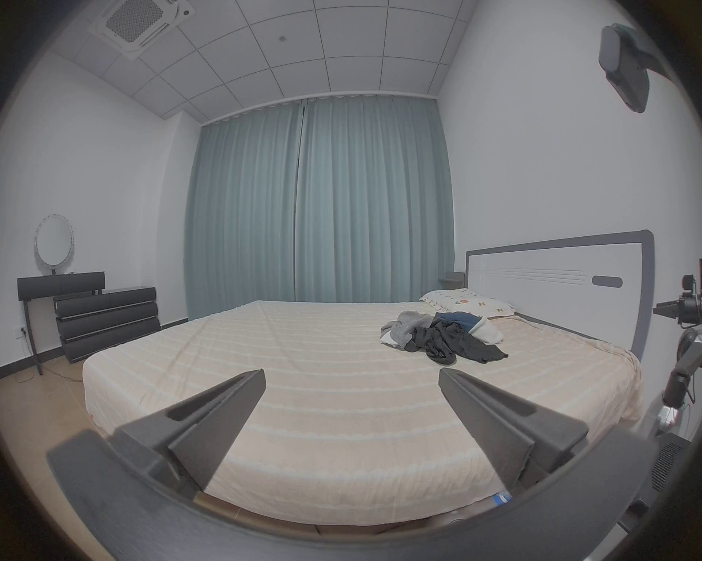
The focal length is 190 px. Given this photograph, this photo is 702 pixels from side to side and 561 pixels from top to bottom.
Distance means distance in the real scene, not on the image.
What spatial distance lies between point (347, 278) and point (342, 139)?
5.157 ft

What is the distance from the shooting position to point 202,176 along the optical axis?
1.956 metres

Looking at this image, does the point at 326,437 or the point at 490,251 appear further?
the point at 490,251

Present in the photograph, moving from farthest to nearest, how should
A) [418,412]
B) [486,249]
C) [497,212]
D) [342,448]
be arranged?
[486,249] > [497,212] > [418,412] > [342,448]

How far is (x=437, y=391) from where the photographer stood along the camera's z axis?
1.344 feet

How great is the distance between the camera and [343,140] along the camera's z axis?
6.042 feet

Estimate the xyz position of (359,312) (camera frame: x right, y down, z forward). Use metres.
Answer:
(0.070, 0.225, 1.302)

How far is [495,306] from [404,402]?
96.5cm

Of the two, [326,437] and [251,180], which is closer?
[326,437]

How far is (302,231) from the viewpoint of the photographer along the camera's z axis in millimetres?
1936

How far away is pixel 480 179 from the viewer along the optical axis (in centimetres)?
126.8

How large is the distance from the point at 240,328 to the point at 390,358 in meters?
0.748

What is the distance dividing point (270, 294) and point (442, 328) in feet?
5.898

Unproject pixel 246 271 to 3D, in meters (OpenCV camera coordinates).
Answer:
(-1.175, -0.093, 2.000)

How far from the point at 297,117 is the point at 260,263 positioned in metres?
1.862

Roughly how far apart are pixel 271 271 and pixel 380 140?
75.38 inches

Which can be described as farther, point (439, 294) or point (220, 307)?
point (220, 307)

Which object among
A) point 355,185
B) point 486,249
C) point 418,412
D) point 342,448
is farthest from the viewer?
point 355,185

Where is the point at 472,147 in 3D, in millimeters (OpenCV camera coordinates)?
(1095, -1181, 1283)

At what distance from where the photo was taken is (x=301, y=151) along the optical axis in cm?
187.1

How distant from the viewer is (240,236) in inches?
77.81

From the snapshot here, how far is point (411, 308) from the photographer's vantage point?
137.1cm

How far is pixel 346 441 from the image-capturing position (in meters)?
0.281
